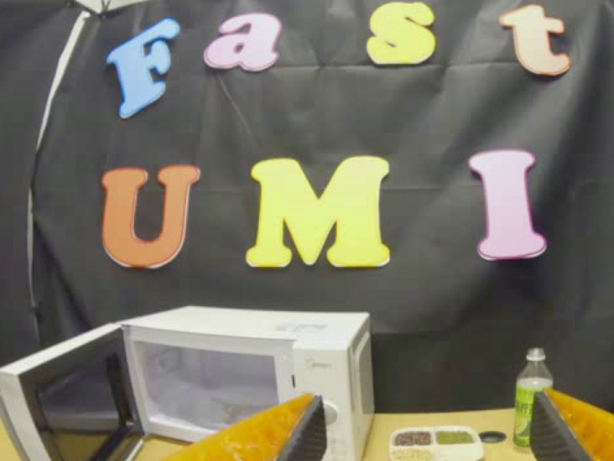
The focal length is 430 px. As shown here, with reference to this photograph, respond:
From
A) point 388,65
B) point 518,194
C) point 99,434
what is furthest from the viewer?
point 388,65

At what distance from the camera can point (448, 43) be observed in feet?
3.311

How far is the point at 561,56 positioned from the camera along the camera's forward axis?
0.911 metres

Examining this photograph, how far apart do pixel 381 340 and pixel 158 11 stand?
1358 millimetres

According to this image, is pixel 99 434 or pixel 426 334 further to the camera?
pixel 426 334

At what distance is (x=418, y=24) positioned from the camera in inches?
40.65

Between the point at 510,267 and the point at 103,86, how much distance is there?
134.0cm

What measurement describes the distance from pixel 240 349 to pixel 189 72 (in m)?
0.910

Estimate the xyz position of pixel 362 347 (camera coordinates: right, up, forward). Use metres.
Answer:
(0.087, -0.223, 0.674)

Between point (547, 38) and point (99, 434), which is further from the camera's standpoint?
point (547, 38)

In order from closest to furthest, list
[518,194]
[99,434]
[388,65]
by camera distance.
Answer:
[99,434], [518,194], [388,65]

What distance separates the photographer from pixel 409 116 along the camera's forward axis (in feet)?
3.328

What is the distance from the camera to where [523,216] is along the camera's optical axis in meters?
0.883

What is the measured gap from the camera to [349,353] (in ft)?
1.824

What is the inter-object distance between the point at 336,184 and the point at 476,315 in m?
0.495

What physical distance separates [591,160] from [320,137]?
707 millimetres

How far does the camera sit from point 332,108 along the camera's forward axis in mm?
1059

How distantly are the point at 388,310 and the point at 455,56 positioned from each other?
2.582 ft

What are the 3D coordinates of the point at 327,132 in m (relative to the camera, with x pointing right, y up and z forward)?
(0.045, 0.287, 1.054)

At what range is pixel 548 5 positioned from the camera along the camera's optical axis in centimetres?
94.5

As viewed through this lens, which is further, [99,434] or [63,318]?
[63,318]

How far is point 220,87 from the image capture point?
1.105 meters

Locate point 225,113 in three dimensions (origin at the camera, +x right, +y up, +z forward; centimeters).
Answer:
(-23.6, 35.6, 109.6)
